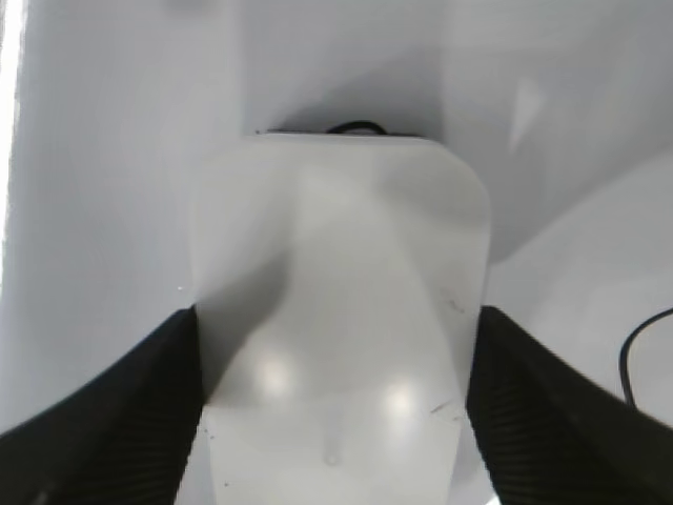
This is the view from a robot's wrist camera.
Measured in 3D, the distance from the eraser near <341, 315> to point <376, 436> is 1.2 in.
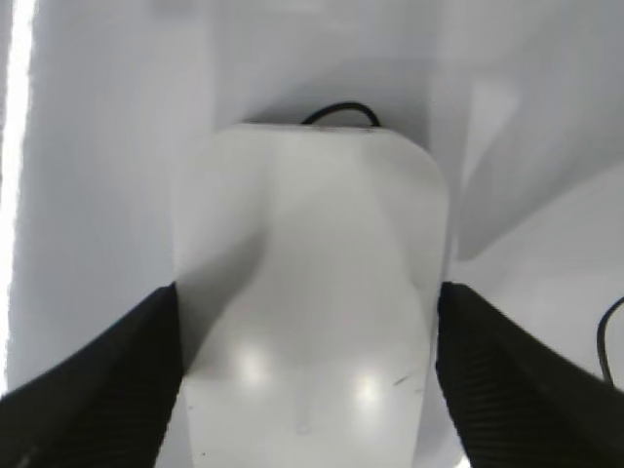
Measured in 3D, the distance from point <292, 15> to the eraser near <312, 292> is 2.7 in.
